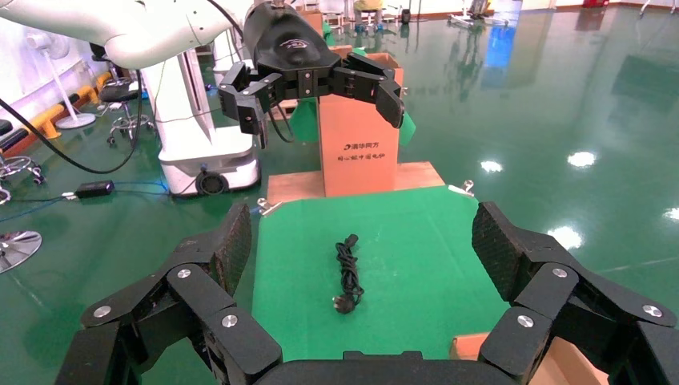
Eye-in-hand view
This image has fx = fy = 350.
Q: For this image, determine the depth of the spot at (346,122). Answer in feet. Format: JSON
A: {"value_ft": 5.6}
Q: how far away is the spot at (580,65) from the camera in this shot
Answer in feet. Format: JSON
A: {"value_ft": 12.1}
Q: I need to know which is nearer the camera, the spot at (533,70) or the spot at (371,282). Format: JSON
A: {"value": "spot at (371,282)"}
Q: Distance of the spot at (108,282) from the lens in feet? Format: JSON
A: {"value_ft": 5.6}
